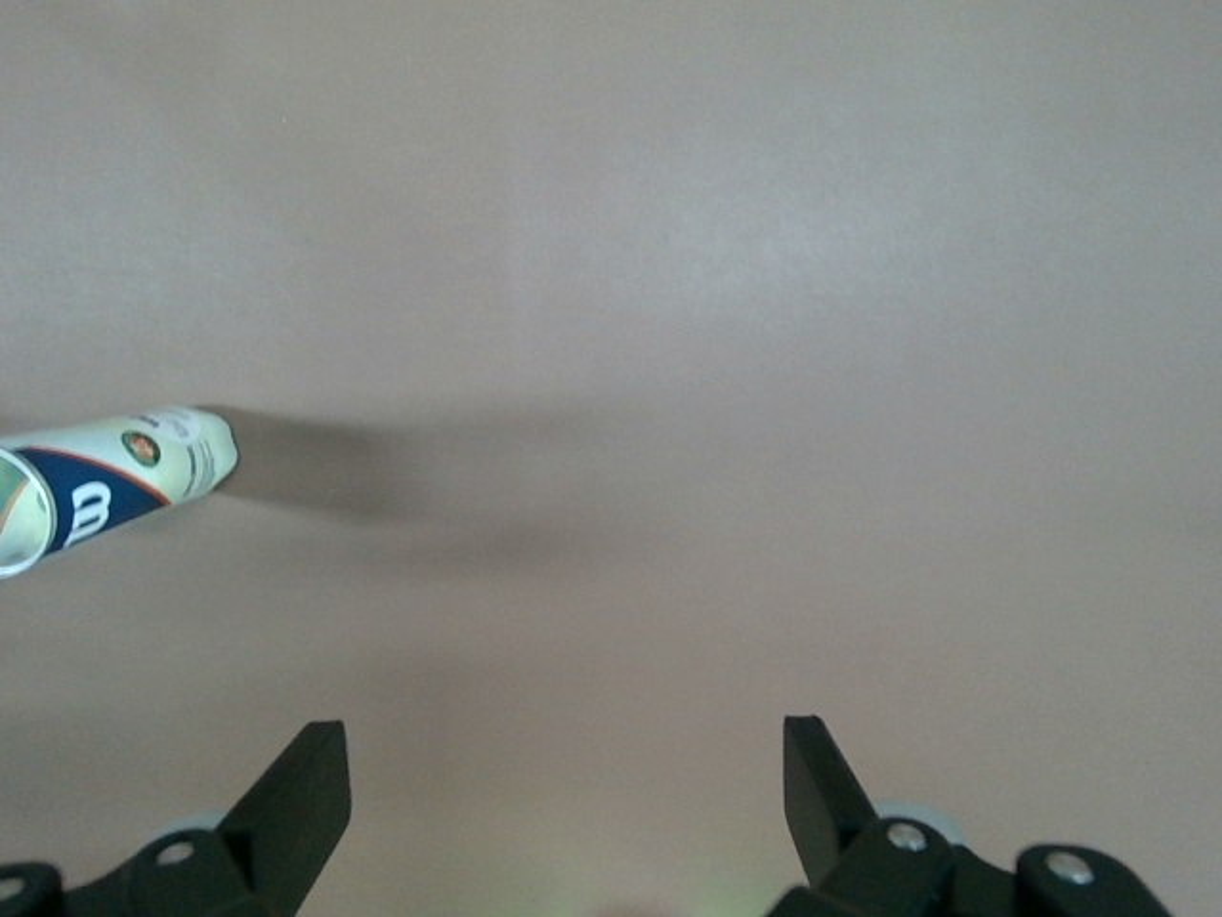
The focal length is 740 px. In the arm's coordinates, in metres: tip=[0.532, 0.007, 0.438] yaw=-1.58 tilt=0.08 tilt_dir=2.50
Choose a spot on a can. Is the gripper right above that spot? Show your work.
Can: at (73, 482)
Where the gripper would land: (623, 435)
Gap right in the image ~ -0.315 m
Gap up in the image ~ 0.002 m
Image right, in the arm's axes = (cos(yaw), sin(yaw)) = (cos(-1.58), sin(-1.58)) = (-0.009, -1.000)
Image up, in the arm's axes = (-sin(yaw), cos(yaw)) = (1.000, -0.009)
Move = gap right * image right + gap up * image up = -0.315 * (-0.009, -1.000) + 0.002 * (1.000, -0.009) = (0.005, 0.315) m
Goal = tip + move = (0.532, 0.007) + (0.005, 0.315) = (0.537, 0.322) m
Distance to move = sqrt(0.005**2 + 0.315**2) = 0.315 m
Lined up (within 0.02 m)? 0.315 >= 0.02, so no
